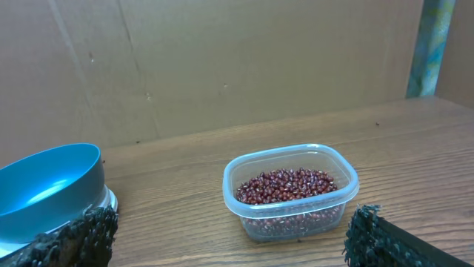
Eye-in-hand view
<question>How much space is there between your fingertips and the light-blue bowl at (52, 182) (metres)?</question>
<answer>about 0.434 m</answer>
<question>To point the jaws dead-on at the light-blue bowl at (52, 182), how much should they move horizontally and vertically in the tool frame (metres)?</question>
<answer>0.308 m to the left, 0.171 m down</answer>
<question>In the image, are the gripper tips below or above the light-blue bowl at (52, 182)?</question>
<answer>below</answer>
